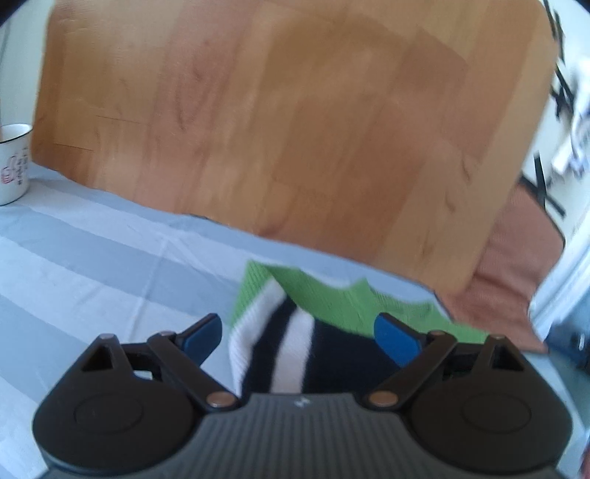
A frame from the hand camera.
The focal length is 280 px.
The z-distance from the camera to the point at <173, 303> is 20.5 cm.
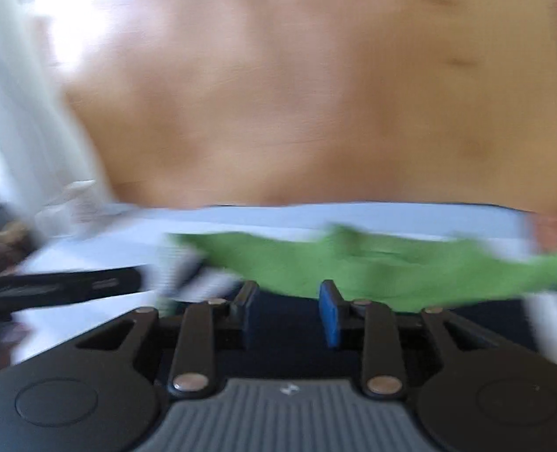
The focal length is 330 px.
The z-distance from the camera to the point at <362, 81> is 26.5 cm.
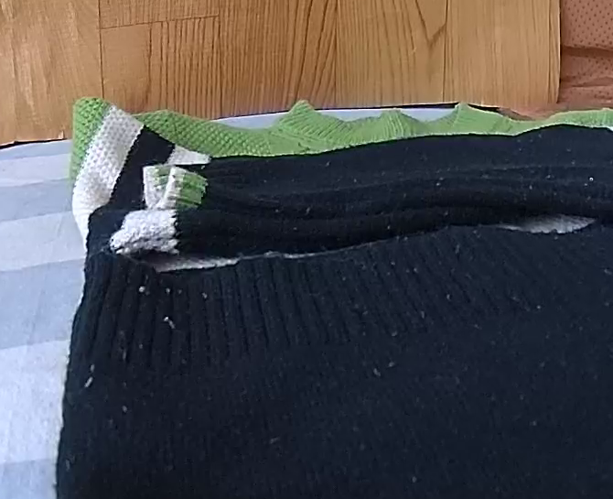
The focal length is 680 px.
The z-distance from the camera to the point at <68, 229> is 31.2 cm.
